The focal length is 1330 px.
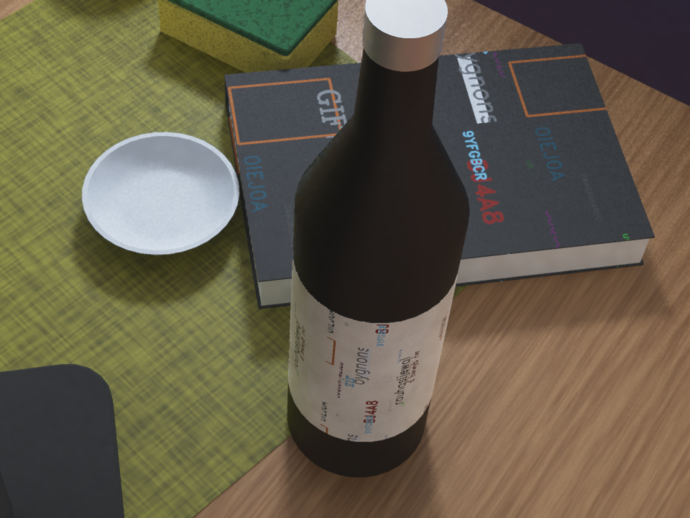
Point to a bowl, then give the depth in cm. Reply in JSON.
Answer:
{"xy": [160, 193], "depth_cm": 80.4}

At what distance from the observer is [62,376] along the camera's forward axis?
72.0 cm

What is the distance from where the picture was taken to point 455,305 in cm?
77.3

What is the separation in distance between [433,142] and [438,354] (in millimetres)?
145

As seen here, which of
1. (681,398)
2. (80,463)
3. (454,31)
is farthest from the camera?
(454,31)

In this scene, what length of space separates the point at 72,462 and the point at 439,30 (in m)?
0.332

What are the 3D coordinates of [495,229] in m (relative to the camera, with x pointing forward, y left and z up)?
(0.771, -0.087, 0.017)

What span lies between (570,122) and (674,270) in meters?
0.111

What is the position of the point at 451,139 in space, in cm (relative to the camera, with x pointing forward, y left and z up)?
(80.9, -6.4, 7.3)

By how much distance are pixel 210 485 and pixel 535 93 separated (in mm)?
323

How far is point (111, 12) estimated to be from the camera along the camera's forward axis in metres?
0.897

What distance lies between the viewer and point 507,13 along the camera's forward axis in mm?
1125

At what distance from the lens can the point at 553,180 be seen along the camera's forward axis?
0.794 metres

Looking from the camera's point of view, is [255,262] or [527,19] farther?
[527,19]

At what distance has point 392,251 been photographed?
548 mm

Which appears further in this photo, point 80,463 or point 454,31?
point 454,31

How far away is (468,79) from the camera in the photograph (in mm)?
839

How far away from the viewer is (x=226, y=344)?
2.457 feet
